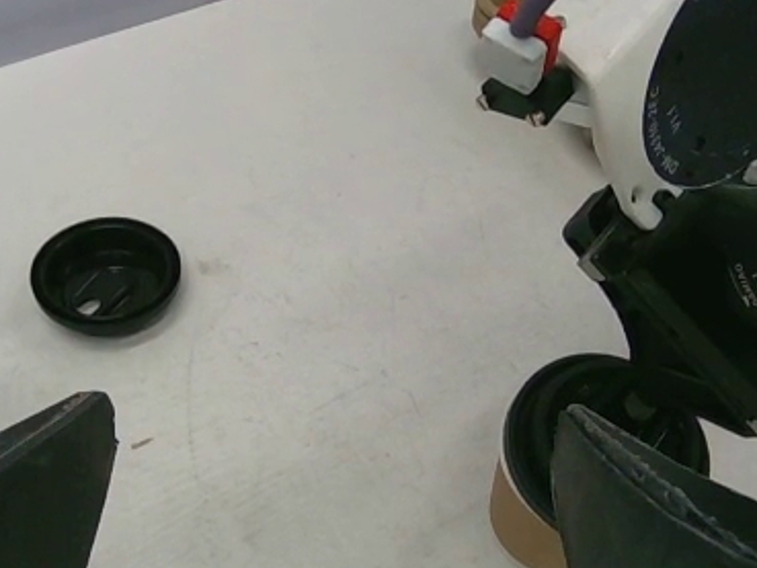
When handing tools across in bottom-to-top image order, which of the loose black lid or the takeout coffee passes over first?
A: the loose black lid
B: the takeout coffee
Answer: B
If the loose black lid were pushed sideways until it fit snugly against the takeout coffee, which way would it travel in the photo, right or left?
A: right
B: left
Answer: A
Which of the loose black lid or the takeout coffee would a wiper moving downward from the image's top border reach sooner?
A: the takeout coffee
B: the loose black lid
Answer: B
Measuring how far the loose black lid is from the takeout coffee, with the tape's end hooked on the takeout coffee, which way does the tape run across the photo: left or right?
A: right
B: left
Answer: B
